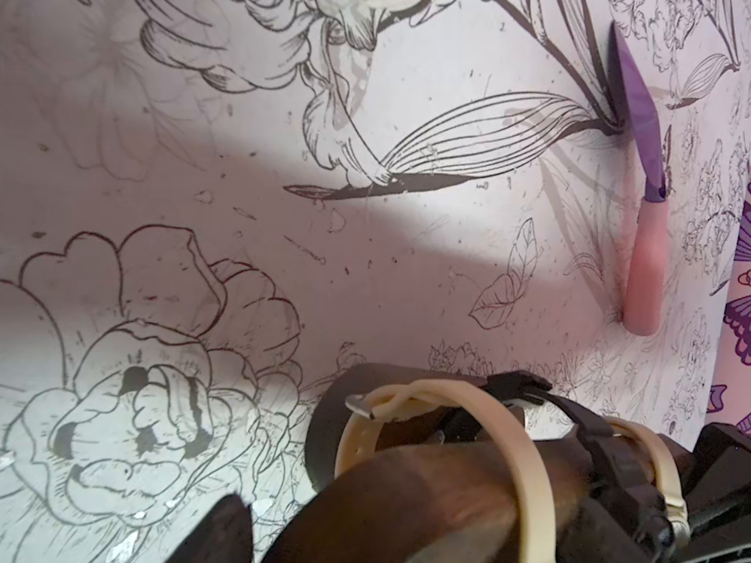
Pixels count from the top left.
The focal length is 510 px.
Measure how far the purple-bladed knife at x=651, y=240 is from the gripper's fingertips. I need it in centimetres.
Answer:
31.5 cm.
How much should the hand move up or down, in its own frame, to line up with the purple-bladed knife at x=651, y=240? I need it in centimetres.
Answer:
Down by 7.4 cm.
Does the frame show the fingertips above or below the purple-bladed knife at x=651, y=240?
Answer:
Below.
